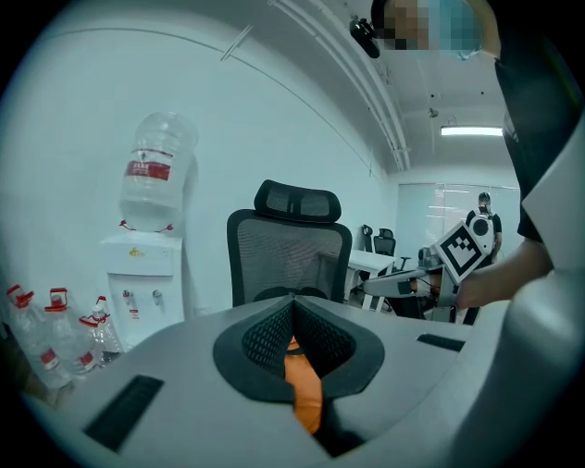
What's the camera's distance to the point at (412, 257)? Use a full sentence.

As far as I can tell, the point at (412, 257) is 260.5 cm from the camera.

If I'm looking through this camera, how far away is the point at (210, 140)? Use a full sentence.

Relative to the camera, the point at (210, 140) sits at a depth of 64.6 cm.

Any idea how far the point at (412, 257) is from the point at (232, 274)? Use a full sentence.

As the crow flies, the point at (412, 257) to the point at (232, 274) is 365.6 cm.

distance from the point at (264, 286) to the point at (355, 298)? Use a full sentence.

In the real scene, the point at (264, 286) and the point at (355, 298) are separated by 209.6 cm, point to point.

How far is the point at (367, 201) from where the picture was taken? Use a full sentence.

From the viewpoint of this photo, the point at (367, 201) is 212.9 cm away.

Next, the distance between the point at (255, 254) and the point at (367, 201). Use a full sentence.

The straight-line distance between the point at (255, 254) and the point at (367, 201) is 221.1 cm.

Is the point at (355, 298) nearer the camera than the point at (255, 254), or is it the reverse? Use a full sentence.

Depth-wise, of the point at (355, 298) and the point at (255, 254), the nearer is the point at (255, 254).

